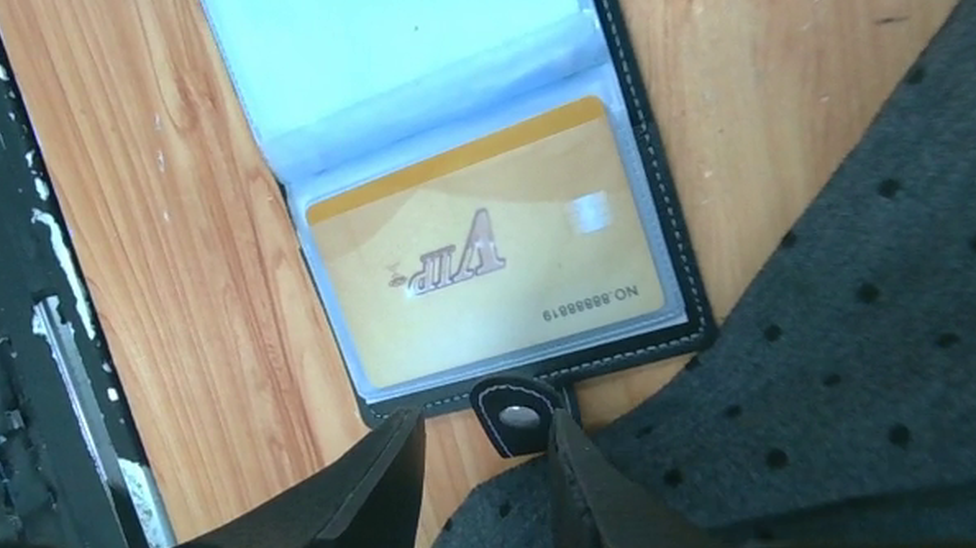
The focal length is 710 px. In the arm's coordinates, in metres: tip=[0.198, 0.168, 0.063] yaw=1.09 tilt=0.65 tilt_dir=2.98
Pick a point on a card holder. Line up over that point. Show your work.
Card holder: at (430, 63)
Where the gripper would land: (516, 375)
Offset right in the image: about -0.023 m
Offset up in the image: about 0.076 m
Image right, in the arm's axes = (cos(yaw), sin(yaw)) = (cos(1.09), sin(1.09)) = (0.462, 0.887)
Image up, in the arm's axes = (-sin(yaw), cos(yaw)) = (-0.887, 0.462)
Move = offset right * image right + offset up * image up = -0.023 * (0.462, 0.887) + 0.076 * (-0.887, 0.462) = (-0.078, 0.015) m
Goal = tip + move = (0.198, 0.168) + (-0.078, 0.015) = (0.120, 0.183) m
Distance to move = sqrt((-0.078)^2 + 0.015^2) = 0.079 m
Lined up before moving (within 0.02 m)? 0.079 >= 0.02, so no
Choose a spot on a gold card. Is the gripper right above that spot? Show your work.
Gold card: at (483, 248)
Where the gripper would land: (516, 375)
Offset right in the image: about -0.010 m
Offset up in the image: about 0.031 m
Image right, in the arm's axes = (cos(yaw), sin(yaw)) = (cos(1.09), sin(1.09)) = (0.462, 0.887)
Image up, in the arm's axes = (-sin(yaw), cos(yaw)) = (-0.887, 0.462)
Move = offset right * image right + offset up * image up = -0.010 * (0.462, 0.887) + 0.031 * (-0.887, 0.462) = (-0.032, 0.005) m
Goal = tip + move = (0.198, 0.168) + (-0.032, 0.005) = (0.166, 0.173) m
Distance to move = sqrt((-0.032)^2 + 0.005^2) = 0.032 m
Lined up (within 0.02 m)? 0.032 >= 0.02, so no
